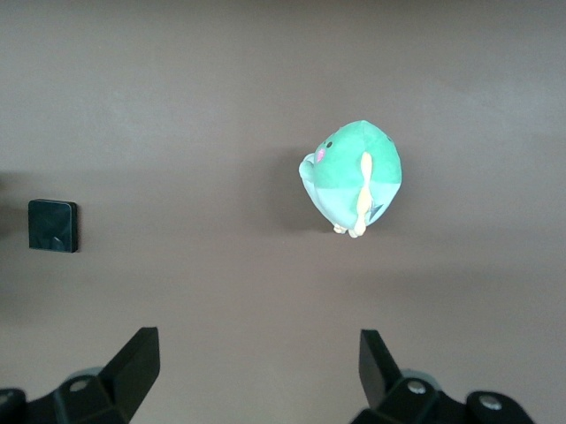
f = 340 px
- the plush lateral offset: Right 0.086 m
- measured depth of the plush: 0.385 m
- TCP vertical move in camera frame for the plush: Up
